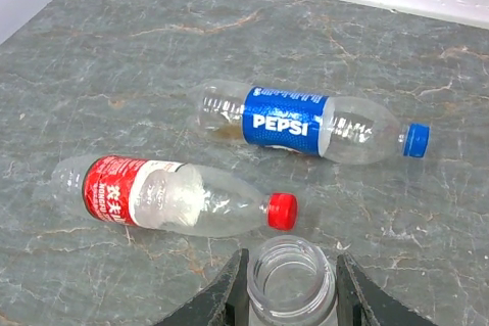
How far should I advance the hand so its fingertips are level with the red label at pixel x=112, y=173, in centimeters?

17.1 centimeters

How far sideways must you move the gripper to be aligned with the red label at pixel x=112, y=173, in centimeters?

Left by 16.1 centimeters

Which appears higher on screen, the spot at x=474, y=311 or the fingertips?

The fingertips

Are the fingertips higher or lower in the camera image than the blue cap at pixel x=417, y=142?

Lower

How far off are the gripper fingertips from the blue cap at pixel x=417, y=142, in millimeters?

244 millimeters

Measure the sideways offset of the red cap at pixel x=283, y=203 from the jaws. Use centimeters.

Left by 1.0 centimeters

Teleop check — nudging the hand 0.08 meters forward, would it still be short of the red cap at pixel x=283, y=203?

Yes

